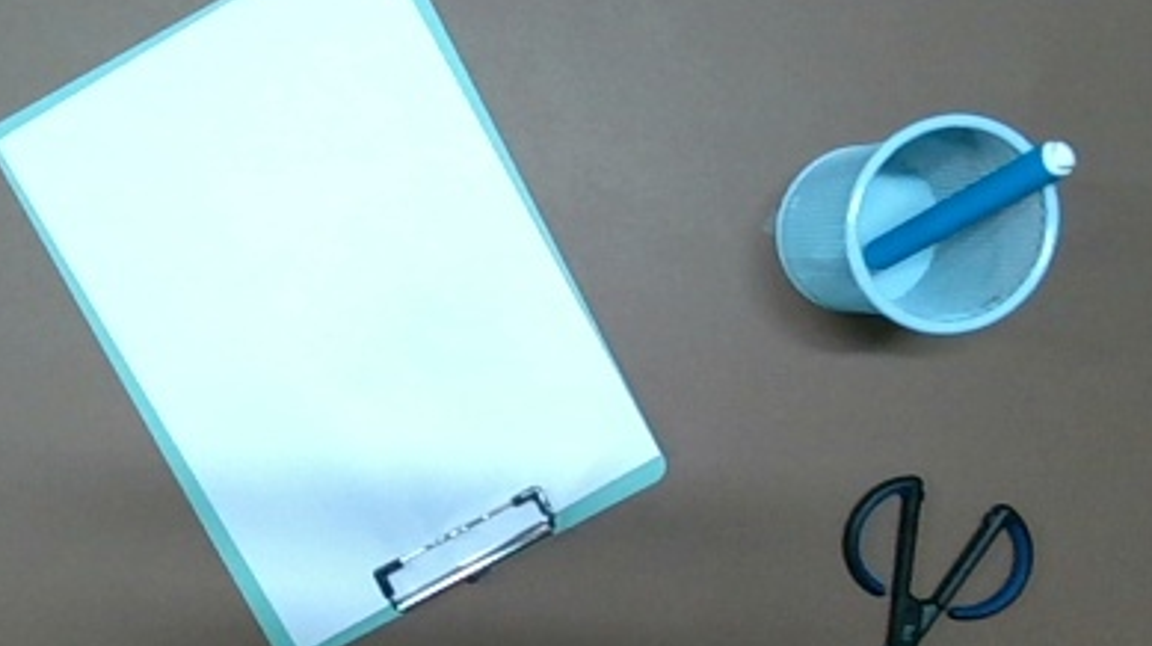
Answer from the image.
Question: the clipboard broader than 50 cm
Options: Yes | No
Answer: No

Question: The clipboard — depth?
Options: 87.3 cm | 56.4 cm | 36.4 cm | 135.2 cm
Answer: 56.4 cm

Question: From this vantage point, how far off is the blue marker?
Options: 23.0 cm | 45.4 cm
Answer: 45.4 cm

